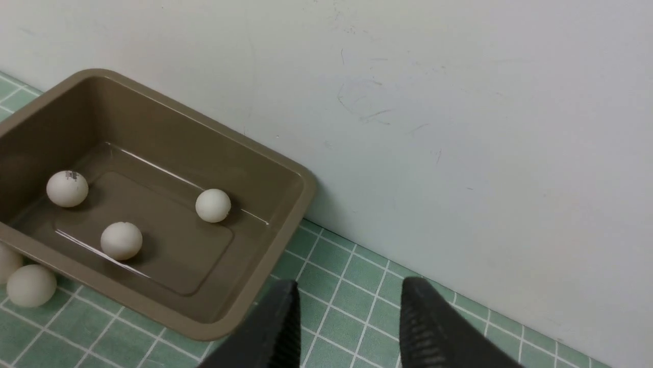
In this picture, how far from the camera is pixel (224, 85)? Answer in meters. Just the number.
0.507
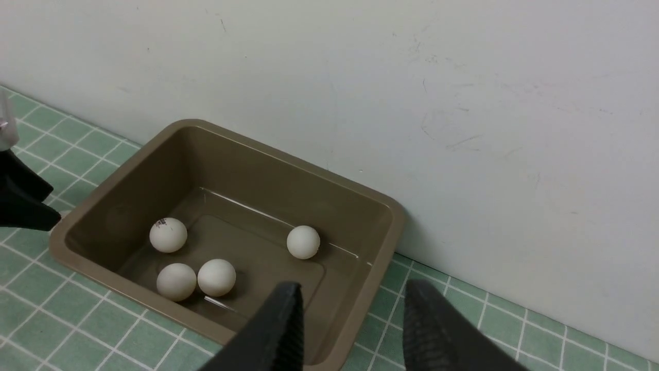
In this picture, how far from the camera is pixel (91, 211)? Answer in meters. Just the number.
0.475
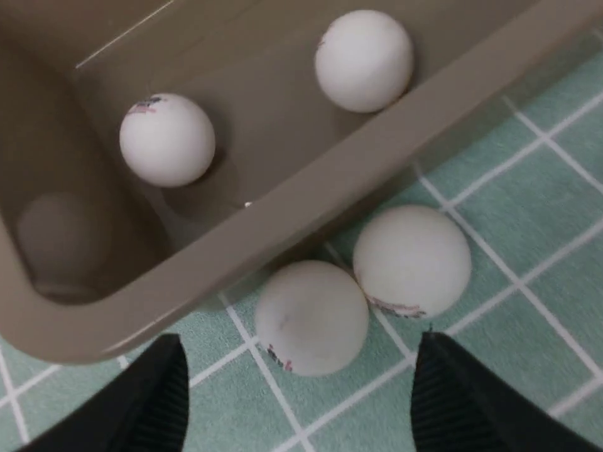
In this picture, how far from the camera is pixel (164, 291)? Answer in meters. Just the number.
0.137
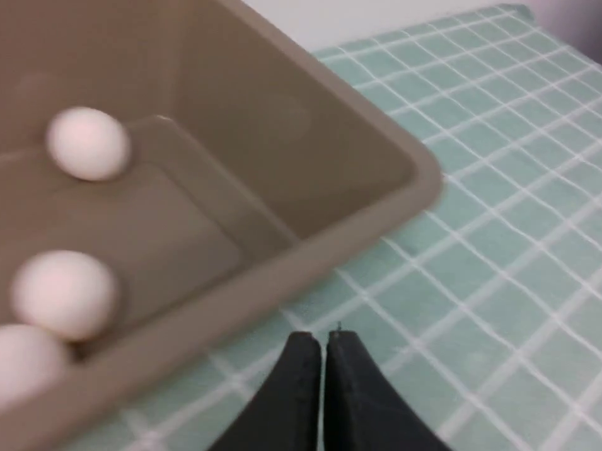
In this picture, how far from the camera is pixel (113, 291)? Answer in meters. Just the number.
0.269
